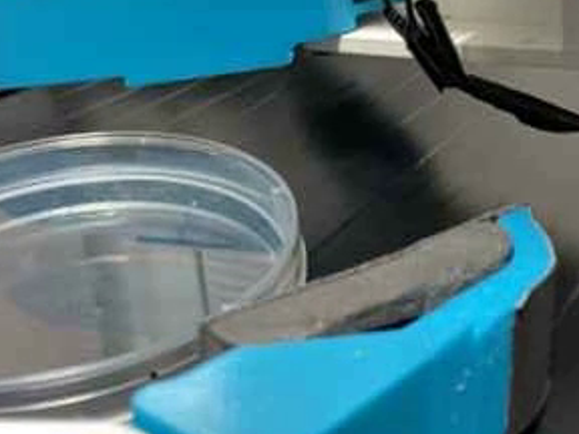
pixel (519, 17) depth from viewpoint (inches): 7.7
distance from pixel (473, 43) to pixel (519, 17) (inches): 0.5
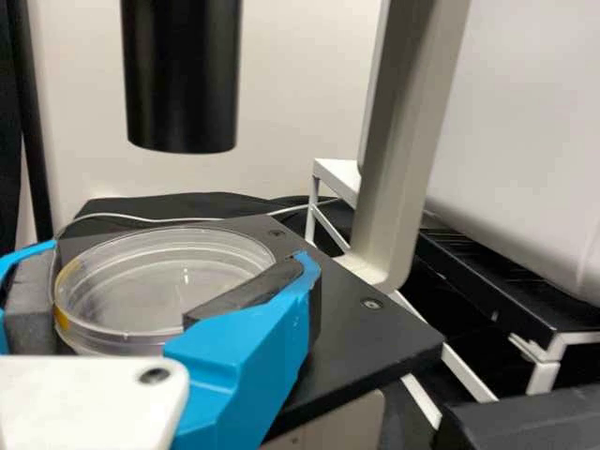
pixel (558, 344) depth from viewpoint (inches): 10.2
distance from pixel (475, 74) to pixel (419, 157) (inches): 5.1
